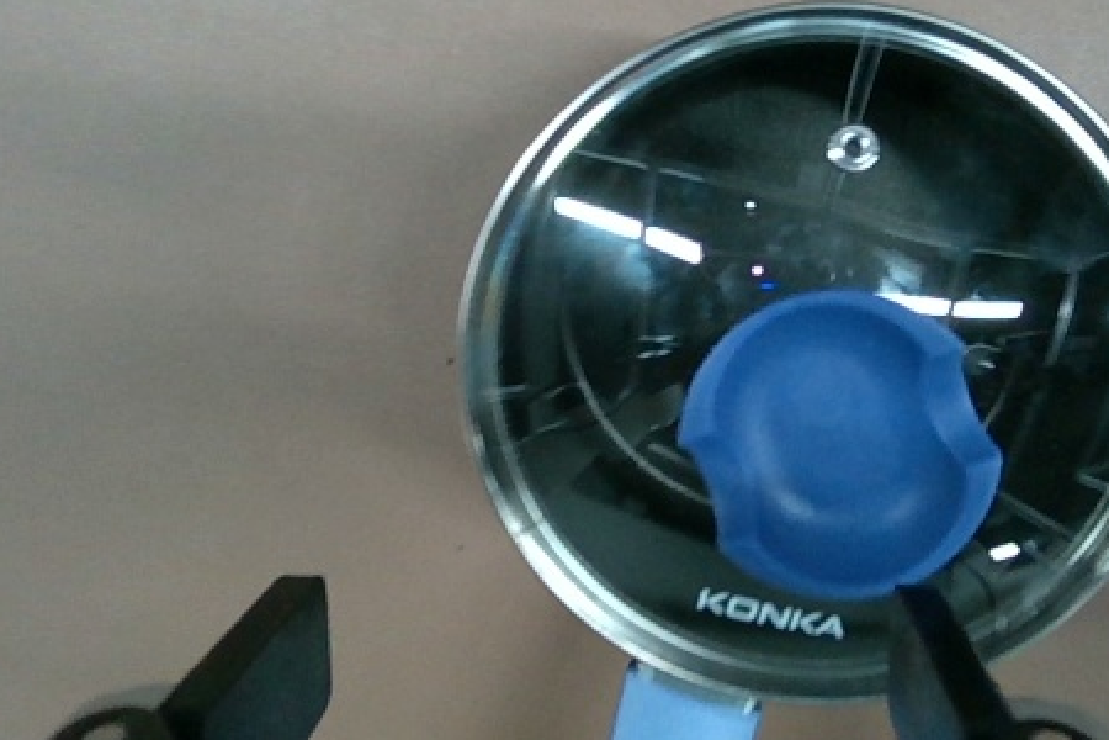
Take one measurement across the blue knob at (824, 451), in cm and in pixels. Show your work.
Actual size ≈ 5.2 cm
Endpoints: (710, 495), (968, 396)
Size in pixels = √((968 - 710)² + (495 - 396)²) = 276 px
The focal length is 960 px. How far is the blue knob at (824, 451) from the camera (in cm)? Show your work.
Depth = focal length · actual size / size in pixels = 960 · 5.2 / 276 = 18.1 cm
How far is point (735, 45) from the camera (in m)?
0.21
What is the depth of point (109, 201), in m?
0.32
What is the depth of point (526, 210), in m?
0.22
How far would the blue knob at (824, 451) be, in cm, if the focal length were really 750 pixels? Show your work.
Depth = focal length · actual size / size in pixels = 750 · 5.2 / 276 = 14.1 cm
